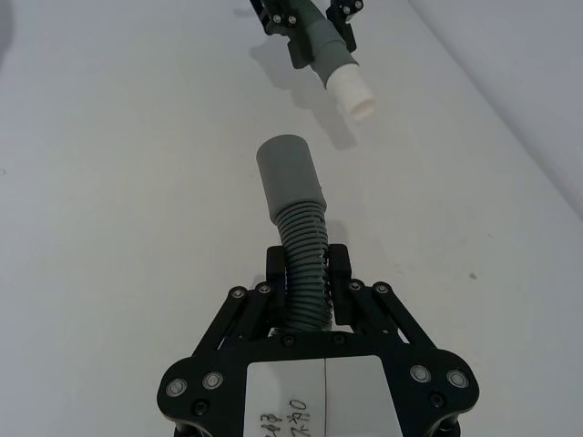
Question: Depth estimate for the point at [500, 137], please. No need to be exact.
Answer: around 0.45 meters

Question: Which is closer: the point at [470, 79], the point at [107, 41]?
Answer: the point at [107, 41]

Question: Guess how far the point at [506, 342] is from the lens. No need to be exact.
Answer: around 0.27 meters

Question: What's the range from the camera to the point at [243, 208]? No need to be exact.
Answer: around 0.28 meters

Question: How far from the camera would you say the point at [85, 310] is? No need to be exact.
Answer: around 0.22 meters

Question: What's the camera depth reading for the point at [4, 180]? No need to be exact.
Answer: around 0.26 meters

